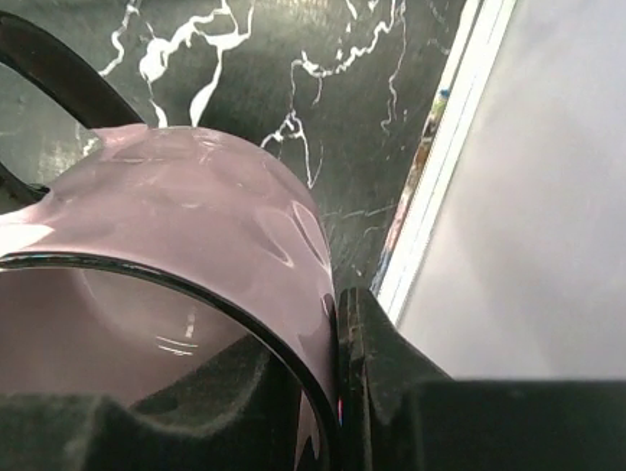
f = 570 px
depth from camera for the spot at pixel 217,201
about 0.118 m
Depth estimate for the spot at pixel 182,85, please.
about 0.281 m
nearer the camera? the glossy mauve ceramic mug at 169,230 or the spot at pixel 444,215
the glossy mauve ceramic mug at 169,230
